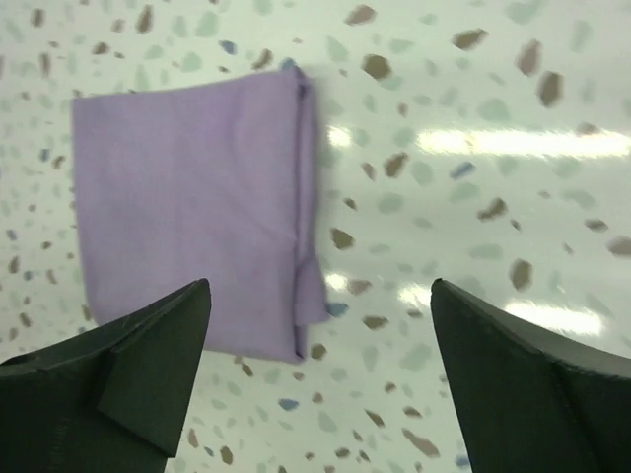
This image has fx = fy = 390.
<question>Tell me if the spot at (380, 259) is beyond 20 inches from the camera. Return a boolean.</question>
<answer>false</answer>
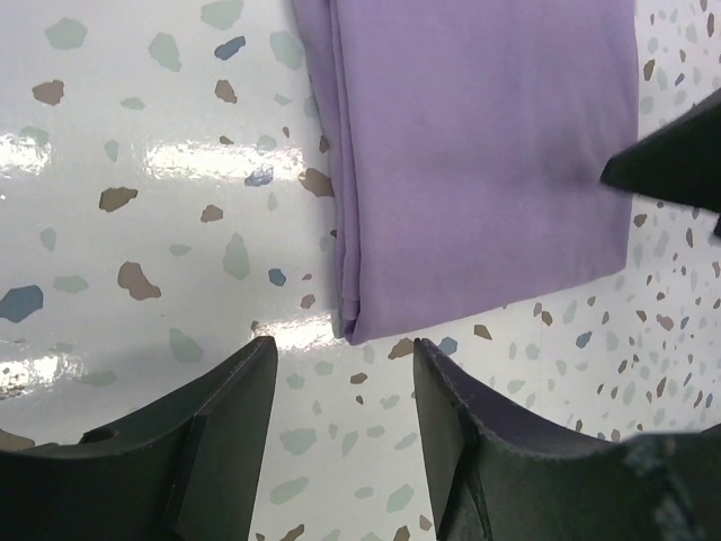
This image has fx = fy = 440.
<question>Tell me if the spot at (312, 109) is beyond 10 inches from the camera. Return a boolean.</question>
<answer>false</answer>
